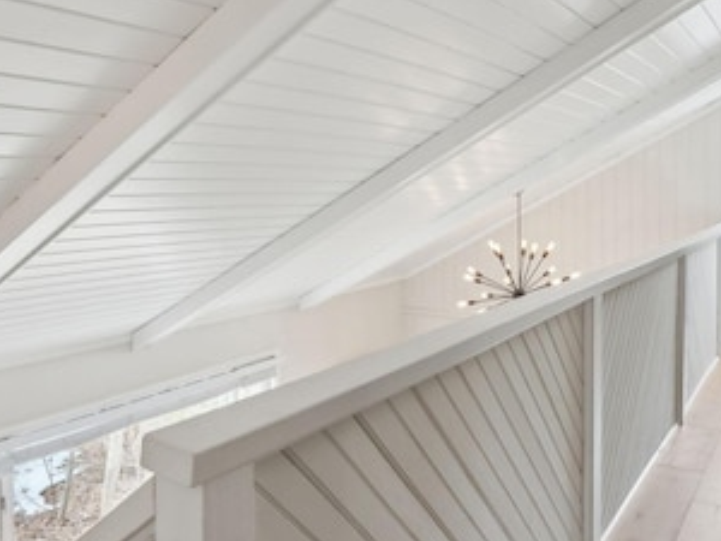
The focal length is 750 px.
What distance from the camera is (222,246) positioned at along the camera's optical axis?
11.8 ft

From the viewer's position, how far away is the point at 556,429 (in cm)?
183

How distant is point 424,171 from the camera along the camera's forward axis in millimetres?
3401

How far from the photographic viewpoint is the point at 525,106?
121 inches

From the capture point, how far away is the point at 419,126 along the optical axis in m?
3.08

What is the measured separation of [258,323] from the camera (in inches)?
220

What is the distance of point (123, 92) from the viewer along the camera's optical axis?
190 cm

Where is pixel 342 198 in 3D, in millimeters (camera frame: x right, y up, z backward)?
(-86, 349, -3552)

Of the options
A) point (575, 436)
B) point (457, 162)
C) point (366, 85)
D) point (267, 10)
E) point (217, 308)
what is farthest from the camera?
point (217, 308)

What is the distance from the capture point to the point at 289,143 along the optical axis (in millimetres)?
2736

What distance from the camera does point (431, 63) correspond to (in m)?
2.58

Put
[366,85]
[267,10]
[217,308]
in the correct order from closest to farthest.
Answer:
[267,10], [366,85], [217,308]

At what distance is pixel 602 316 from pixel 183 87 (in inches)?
49.7

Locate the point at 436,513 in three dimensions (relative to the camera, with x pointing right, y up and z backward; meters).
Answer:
(0.12, -0.39, -1.28)

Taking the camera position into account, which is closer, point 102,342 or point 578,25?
point 578,25

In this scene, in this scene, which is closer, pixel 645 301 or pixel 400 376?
pixel 400 376

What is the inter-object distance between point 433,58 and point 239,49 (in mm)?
1006

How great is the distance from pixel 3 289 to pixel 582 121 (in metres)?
3.16

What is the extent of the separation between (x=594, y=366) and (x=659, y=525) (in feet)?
2.62

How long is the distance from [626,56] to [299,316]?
331 centimetres

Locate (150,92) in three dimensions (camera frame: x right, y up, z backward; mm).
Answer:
(-529, 450, -1855)

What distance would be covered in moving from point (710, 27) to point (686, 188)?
3010 mm

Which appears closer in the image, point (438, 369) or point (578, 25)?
point (438, 369)
